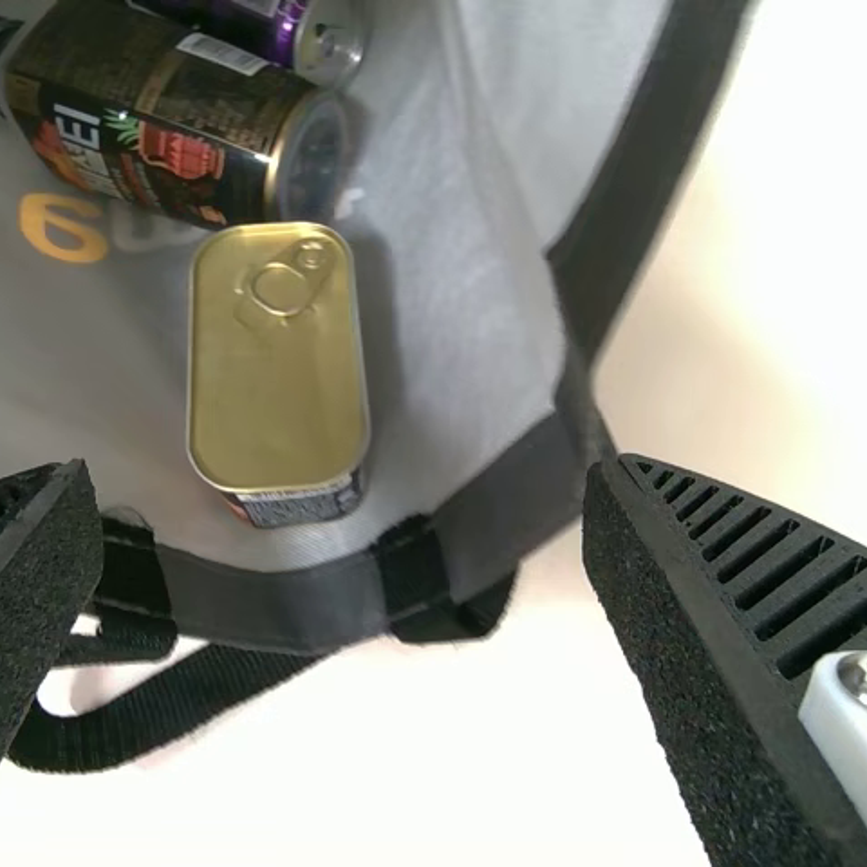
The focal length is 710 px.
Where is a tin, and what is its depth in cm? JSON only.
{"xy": [280, 362], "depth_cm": 23.3}
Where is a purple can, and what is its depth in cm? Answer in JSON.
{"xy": [304, 27], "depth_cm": 28.0}
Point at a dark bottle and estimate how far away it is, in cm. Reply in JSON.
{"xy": [158, 116], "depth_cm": 25.6}
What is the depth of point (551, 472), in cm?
18.7
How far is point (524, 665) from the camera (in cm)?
24.0
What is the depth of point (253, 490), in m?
0.216
